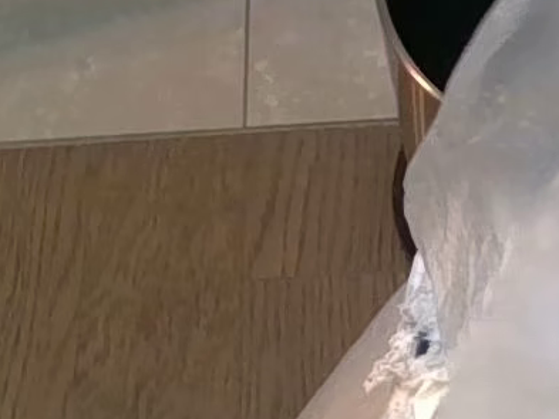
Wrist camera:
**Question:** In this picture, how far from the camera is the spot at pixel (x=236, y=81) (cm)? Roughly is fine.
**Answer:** ~82 cm

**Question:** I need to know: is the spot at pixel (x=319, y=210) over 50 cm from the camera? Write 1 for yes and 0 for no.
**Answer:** 1

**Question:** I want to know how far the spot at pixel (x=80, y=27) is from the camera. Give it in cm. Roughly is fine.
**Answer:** ~87 cm

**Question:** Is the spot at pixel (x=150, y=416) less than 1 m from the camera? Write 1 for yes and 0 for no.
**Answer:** 1

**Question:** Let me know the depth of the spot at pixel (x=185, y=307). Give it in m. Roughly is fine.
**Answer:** ~0.75 m

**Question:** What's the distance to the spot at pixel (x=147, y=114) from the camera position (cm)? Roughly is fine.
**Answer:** ~83 cm

